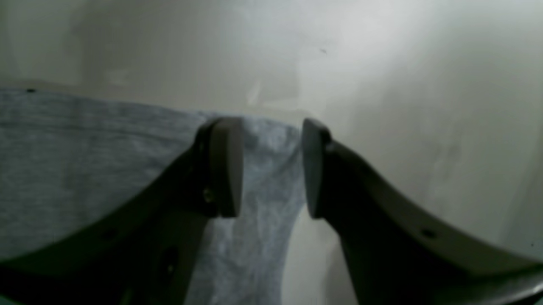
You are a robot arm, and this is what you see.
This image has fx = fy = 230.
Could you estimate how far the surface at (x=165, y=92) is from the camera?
Estimated at 16.5 centimeters.
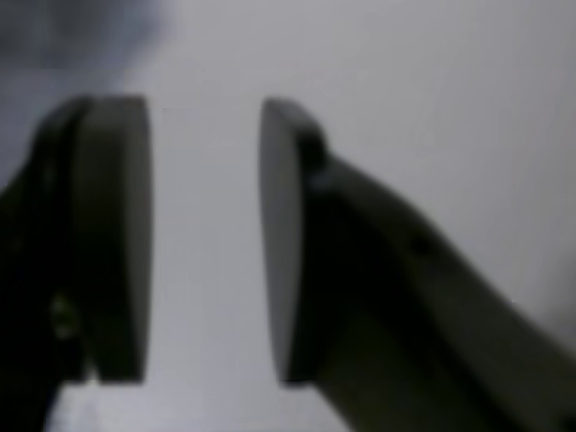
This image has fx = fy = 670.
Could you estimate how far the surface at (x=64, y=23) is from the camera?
Estimated at 21.2 centimeters.
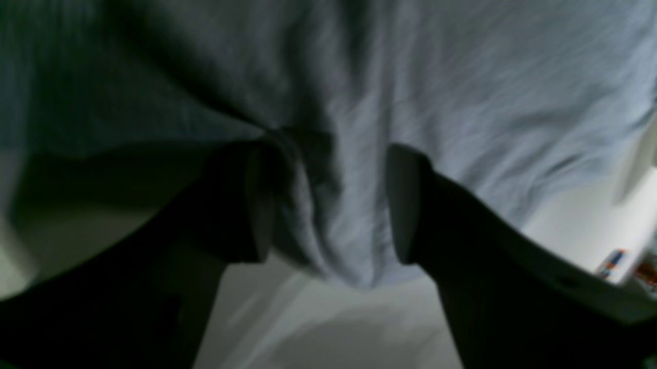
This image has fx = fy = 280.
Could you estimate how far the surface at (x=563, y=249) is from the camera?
Estimated at 28.4 centimeters.
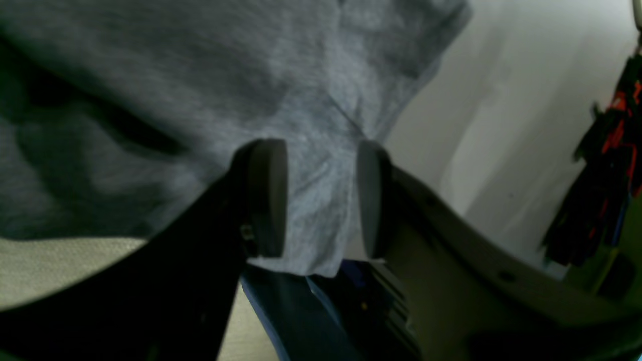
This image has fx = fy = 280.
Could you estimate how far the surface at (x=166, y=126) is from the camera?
Estimated at 12.9 centimeters.
